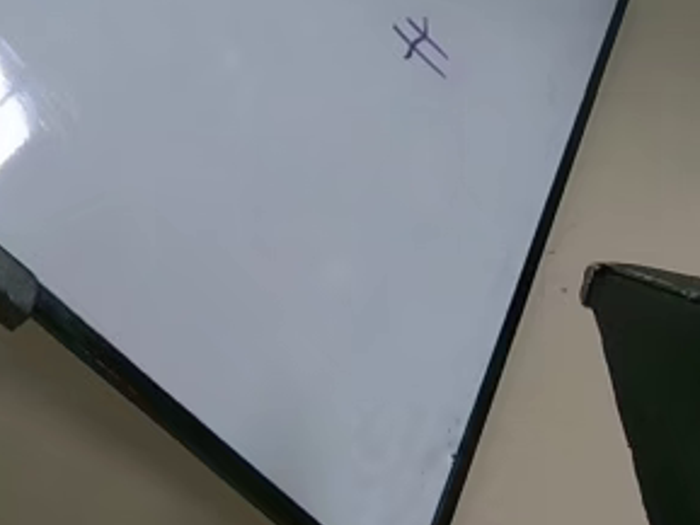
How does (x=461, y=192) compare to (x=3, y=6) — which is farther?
(x=461, y=192)

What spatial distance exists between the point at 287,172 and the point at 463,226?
2.14 inches

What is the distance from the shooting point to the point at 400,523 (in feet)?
0.672

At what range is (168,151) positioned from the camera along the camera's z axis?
0.667ft

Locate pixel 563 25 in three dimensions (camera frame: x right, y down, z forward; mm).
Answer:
(69, -79, 327)

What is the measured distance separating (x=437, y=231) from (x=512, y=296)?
26 mm

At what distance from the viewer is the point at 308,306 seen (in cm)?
21.5

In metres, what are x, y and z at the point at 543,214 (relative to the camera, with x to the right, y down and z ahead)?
(0.053, -0.014, 0.277)

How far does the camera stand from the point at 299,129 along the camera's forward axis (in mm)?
233

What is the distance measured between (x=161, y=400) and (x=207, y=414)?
11 mm

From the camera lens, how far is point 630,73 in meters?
0.340

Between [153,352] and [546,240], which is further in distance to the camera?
[546,240]

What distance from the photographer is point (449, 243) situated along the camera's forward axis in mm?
251

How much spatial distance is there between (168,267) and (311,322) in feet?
0.121

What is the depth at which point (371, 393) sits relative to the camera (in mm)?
215

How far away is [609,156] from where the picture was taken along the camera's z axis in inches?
12.11

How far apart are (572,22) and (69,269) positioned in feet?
0.709

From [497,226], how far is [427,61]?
51 mm

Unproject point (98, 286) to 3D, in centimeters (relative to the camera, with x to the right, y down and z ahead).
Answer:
(-4.8, 0.5, 17.9)

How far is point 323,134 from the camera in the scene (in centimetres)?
23.8
